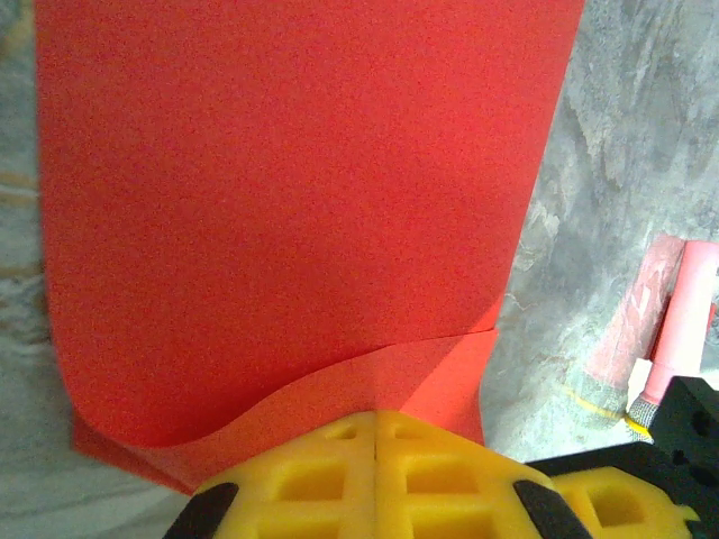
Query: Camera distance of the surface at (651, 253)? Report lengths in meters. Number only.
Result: 0.261
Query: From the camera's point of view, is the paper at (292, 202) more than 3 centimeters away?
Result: yes
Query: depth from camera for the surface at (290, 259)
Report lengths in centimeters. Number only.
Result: 6.7
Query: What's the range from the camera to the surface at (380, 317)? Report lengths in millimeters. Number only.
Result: 86
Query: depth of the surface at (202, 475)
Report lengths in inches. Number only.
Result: 2.5
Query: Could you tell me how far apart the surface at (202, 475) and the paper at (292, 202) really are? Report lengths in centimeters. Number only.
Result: 4.2
